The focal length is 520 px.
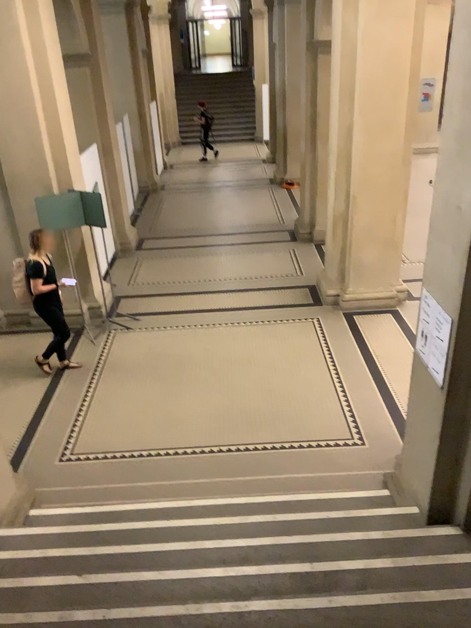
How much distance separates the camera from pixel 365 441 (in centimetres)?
461

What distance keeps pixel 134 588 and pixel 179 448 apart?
1.98 meters

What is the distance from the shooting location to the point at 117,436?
4.89 meters

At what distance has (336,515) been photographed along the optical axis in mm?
3518

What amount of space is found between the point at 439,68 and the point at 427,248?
96 centimetres

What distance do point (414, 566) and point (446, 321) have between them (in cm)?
134

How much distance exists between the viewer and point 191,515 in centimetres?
360

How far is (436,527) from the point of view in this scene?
128 inches

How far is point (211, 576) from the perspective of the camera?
2.79 meters

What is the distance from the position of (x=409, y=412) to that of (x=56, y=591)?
7.52 ft

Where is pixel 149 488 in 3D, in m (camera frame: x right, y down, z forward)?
(-0.68, 1.45, 4.18)

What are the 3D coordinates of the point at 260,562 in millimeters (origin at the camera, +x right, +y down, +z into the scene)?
(142, 1419, 2910)

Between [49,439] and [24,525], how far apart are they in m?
1.36

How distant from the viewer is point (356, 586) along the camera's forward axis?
2656mm

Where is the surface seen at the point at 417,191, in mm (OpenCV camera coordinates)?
(1061, -673, 3033)

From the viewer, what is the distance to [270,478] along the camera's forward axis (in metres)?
4.23

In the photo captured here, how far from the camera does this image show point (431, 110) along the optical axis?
282cm
